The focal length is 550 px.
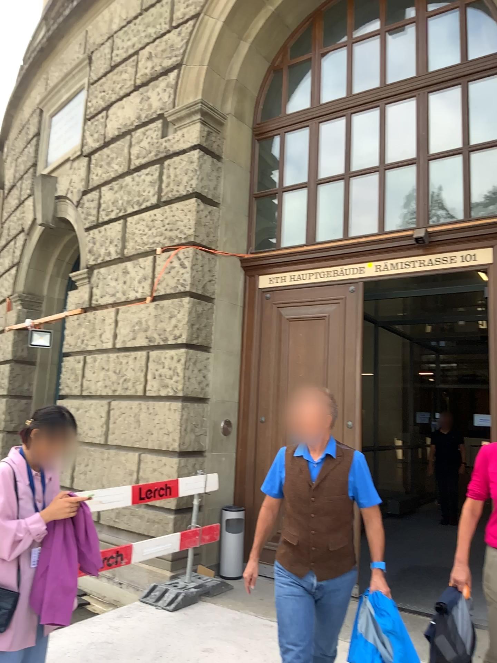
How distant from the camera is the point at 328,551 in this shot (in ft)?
8.66

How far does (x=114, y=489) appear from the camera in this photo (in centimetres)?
417

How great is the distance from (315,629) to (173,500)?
2124mm

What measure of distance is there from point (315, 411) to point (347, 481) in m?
0.37

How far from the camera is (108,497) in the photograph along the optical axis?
4059 millimetres

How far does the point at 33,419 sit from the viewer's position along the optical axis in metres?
2.33

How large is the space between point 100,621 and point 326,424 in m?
2.61

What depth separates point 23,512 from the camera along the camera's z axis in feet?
7.33

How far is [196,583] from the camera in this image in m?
4.81

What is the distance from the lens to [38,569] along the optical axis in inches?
85.7

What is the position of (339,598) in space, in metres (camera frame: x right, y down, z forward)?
(0.43, 1.30, 2.68)

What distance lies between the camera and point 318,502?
8.66 feet

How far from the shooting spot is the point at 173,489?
4.51 m

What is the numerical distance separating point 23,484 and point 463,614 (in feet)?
7.05

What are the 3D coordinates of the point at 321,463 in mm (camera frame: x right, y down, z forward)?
(348, 653, 2688)

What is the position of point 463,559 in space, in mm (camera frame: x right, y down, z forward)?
(1072, 1152, 2764)
